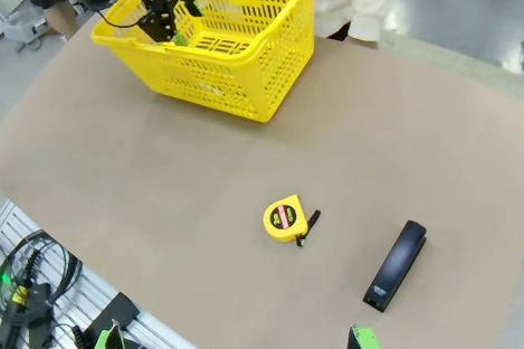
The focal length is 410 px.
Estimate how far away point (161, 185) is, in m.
0.754
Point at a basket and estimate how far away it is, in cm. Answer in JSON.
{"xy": [224, 68], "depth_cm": 54.3}
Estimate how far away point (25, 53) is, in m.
2.838
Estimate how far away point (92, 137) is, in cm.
90.1
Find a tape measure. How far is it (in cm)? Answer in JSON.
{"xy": [285, 224], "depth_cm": 56.1}
